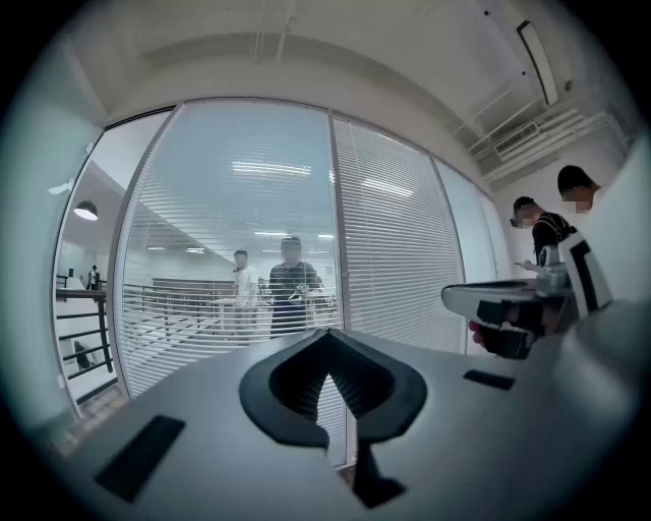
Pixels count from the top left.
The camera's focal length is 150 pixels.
### Depth estimate for point [215, 169], please. Tell me briefly.
Roughly 55.4 cm.

### Now find how far point [312, 147] is from point [333, 164]. Tell me briefly.
~15.7 cm

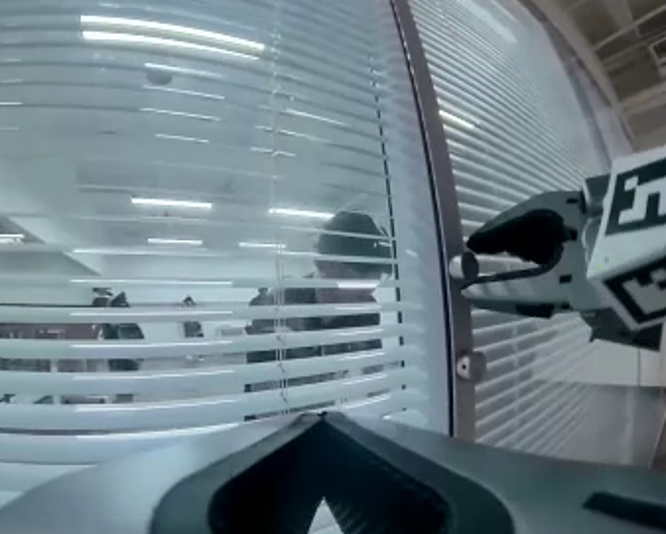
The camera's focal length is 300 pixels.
### Depth estimate for point [499, 434], please. Tell me briefly.
Roughly 32.9 cm.

### Now find how far point [499, 434] is from point [95, 355]. Tell me briefly.
~43.9 cm

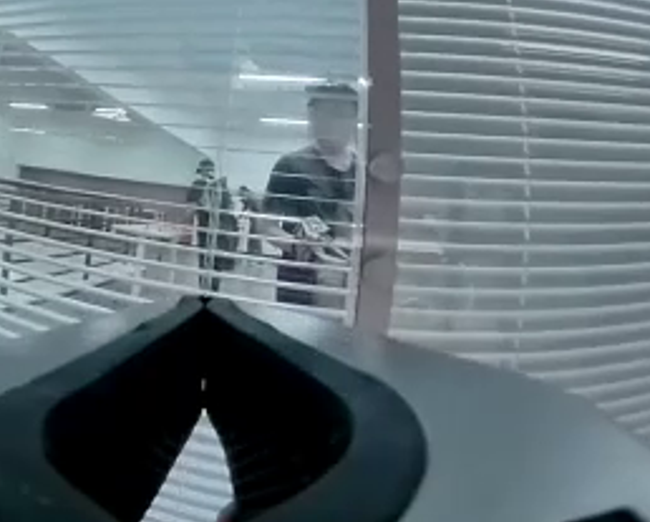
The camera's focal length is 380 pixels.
### Depth estimate for point [46, 203], please. Tell me briefly.
Roughly 37.1 cm.

### Now find how far point [429, 185] is from point [321, 29]. Tell me briefly.
~20.0 cm

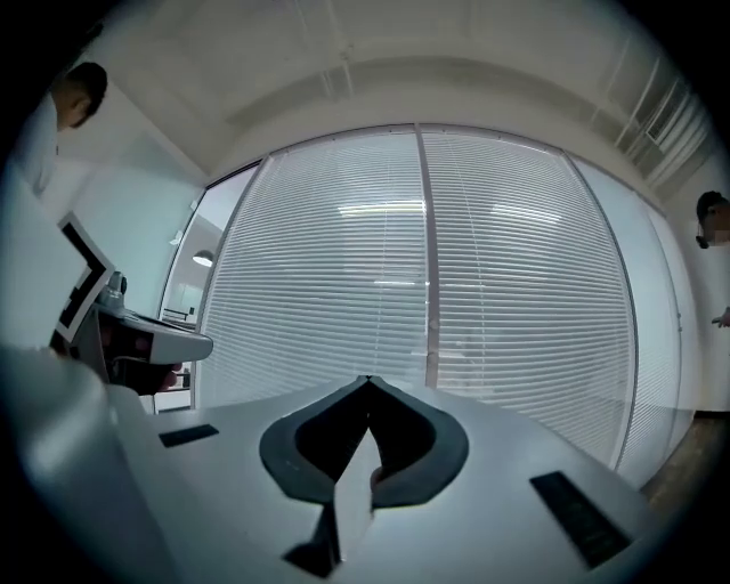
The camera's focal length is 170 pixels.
### Depth estimate for point [374, 151], please. Tell me briefly.
Roughly 78.8 cm.

### Now find how far point [408, 313] is from point [302, 354]. Tell me briefly.
~38.1 cm

